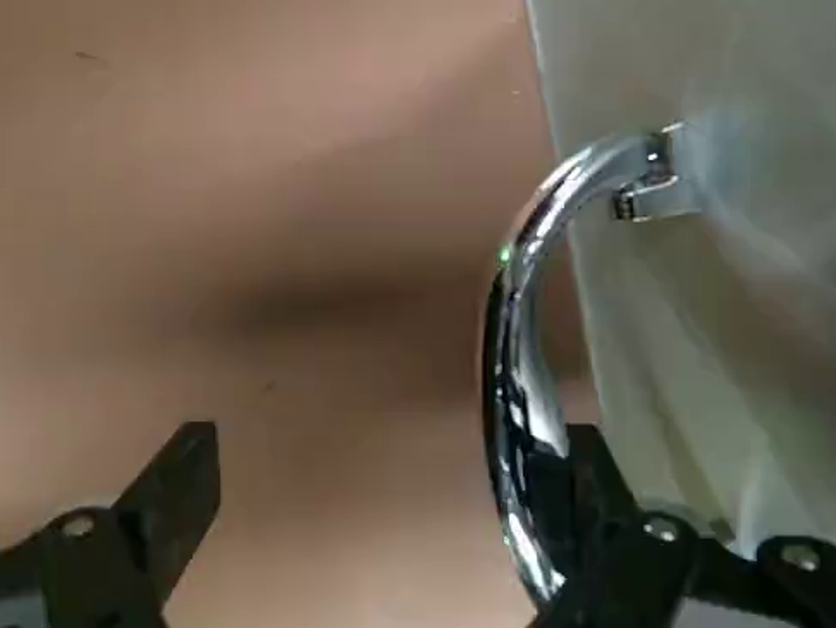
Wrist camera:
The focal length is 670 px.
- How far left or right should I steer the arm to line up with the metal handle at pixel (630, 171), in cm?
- right: 6.3 centimeters
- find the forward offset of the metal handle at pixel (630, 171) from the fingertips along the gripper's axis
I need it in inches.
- approximately 1.4 inches
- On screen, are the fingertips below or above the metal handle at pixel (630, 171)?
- below
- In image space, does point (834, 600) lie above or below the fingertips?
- below
